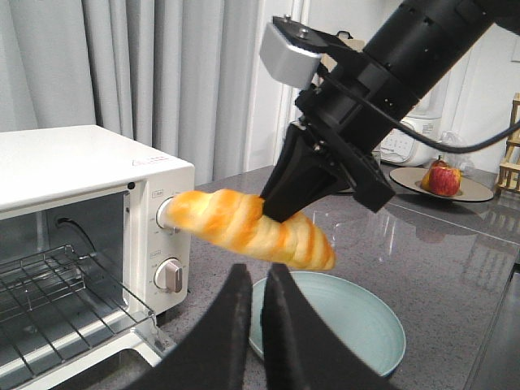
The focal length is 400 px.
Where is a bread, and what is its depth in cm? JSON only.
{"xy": [224, 217], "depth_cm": 30.0}
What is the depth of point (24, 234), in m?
0.50
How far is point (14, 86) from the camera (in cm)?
57.9
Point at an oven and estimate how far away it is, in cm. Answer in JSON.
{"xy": [91, 268], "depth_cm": 47.4}
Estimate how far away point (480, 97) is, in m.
1.28
